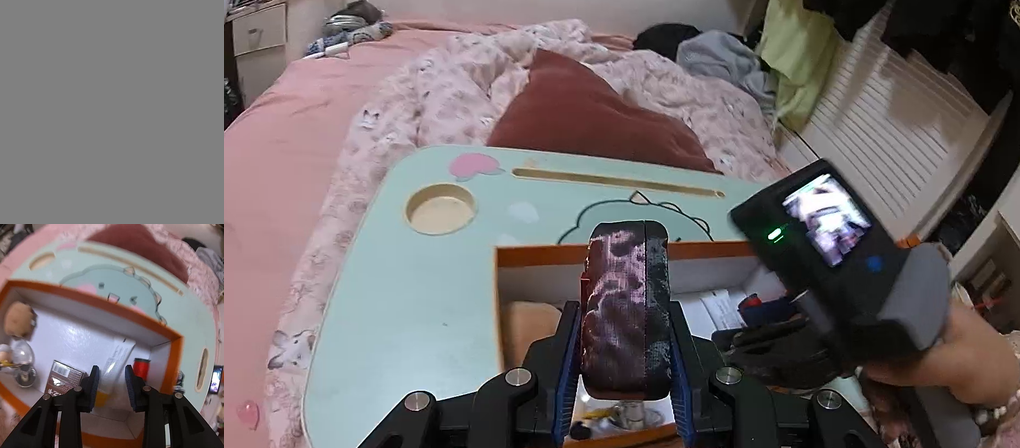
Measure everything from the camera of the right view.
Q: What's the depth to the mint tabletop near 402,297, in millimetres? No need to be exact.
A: approx. 226 mm
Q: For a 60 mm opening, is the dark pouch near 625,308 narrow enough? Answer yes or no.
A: yes
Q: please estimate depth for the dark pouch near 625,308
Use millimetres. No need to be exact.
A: approx. 101 mm
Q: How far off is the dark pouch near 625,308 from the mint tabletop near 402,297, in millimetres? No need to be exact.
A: approx. 216 mm
